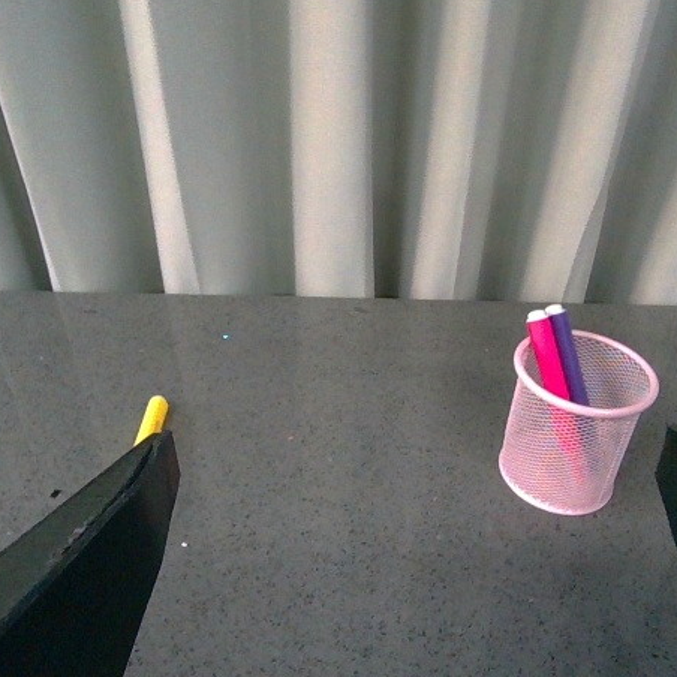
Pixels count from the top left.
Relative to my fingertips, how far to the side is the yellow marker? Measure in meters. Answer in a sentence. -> The side offset from the fingertips to the yellow marker works out to 0.164 m left.
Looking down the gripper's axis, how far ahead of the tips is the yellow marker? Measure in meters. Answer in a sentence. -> The approach-axis offset between the TCP and the yellow marker is 0.296 m.
